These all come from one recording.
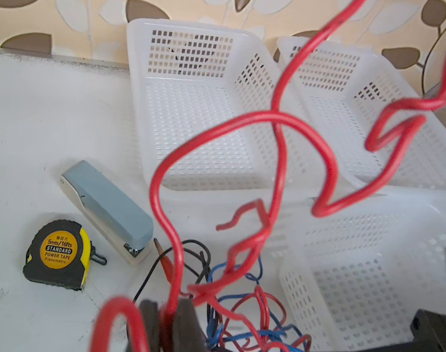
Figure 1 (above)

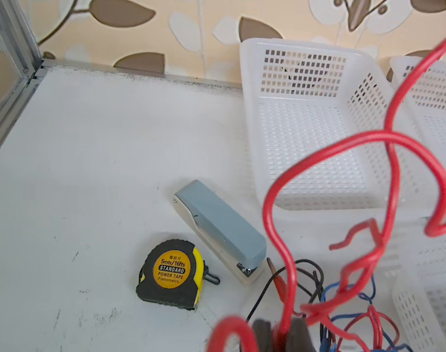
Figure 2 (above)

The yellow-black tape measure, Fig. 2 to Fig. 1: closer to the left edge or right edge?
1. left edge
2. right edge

1.

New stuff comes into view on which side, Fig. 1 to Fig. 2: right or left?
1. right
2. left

2.

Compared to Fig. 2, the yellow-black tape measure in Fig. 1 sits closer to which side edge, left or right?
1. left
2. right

1.

